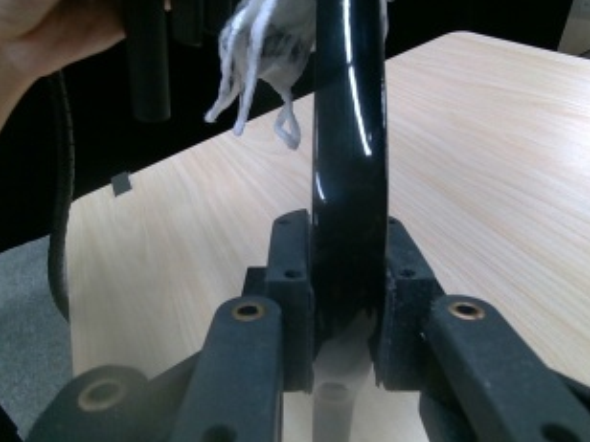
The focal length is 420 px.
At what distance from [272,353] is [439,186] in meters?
0.34

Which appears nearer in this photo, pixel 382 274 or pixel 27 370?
pixel 382 274

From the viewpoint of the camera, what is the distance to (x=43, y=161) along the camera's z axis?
42.69 inches

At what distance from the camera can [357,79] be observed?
0.08 meters

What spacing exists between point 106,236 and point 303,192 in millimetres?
208

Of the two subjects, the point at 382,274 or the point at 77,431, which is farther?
the point at 382,274

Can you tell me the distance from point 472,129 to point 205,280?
0.982 feet

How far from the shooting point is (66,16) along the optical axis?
22.6cm

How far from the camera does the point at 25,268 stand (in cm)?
159.0

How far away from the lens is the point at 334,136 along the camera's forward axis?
0.08 m

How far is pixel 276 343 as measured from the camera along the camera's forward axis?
2.45 inches

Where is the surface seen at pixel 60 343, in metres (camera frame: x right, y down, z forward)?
(-0.716, 0.374, 1.267)

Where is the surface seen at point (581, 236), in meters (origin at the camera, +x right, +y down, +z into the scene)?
(0.203, 0.011, 0.292)

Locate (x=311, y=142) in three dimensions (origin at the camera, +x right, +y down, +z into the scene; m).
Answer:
(0.019, -0.089, 0.473)

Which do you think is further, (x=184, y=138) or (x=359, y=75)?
(x=184, y=138)

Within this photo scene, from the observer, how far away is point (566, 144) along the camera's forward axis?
0.37 meters

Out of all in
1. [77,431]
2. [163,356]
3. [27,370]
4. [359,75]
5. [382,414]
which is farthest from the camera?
[27,370]

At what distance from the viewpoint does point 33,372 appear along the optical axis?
1206mm

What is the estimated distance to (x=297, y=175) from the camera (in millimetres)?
430

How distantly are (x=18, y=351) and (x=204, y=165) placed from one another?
1.18m

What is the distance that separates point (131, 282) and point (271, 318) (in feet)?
1.08

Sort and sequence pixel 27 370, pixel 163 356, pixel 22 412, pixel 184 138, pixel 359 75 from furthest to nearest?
pixel 27 370 → pixel 22 412 → pixel 184 138 → pixel 163 356 → pixel 359 75

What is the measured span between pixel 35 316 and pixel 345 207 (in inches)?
62.69
